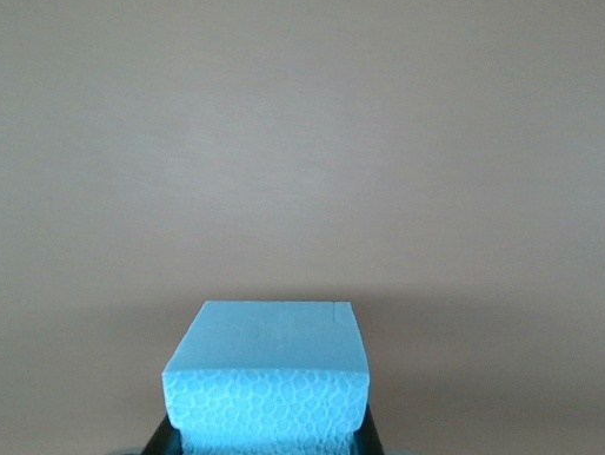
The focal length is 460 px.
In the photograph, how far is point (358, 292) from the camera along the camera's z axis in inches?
11.09

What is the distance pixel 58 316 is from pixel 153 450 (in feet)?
0.622

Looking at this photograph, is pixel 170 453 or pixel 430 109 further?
pixel 430 109

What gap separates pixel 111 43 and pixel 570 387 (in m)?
0.355

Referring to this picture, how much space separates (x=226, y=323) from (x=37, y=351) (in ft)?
0.574

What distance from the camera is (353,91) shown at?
0.278m

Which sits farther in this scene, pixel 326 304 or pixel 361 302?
pixel 361 302

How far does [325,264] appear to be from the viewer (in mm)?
281

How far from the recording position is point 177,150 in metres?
0.276

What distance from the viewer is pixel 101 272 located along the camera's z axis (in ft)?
0.909

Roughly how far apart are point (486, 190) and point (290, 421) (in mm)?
202

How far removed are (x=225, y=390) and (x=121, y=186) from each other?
178mm

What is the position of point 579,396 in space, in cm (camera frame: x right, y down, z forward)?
(17.9, 10.9, 28.8)

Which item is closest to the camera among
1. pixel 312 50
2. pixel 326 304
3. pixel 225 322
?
pixel 225 322

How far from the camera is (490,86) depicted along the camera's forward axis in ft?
0.915

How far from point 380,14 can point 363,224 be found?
124 millimetres

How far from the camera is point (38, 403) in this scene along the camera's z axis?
0.915 feet

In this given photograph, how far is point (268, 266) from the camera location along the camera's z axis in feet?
0.917

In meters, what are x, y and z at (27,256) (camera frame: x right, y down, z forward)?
(-0.169, 0.018, 0.276)

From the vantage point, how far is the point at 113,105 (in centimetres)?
27.4

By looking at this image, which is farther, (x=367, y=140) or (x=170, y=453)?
(x=367, y=140)

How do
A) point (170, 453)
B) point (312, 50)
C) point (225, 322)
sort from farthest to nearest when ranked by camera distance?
point (312, 50) > point (225, 322) > point (170, 453)

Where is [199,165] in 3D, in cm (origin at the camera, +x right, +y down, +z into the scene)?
(-6.2, -3.7, 27.6)
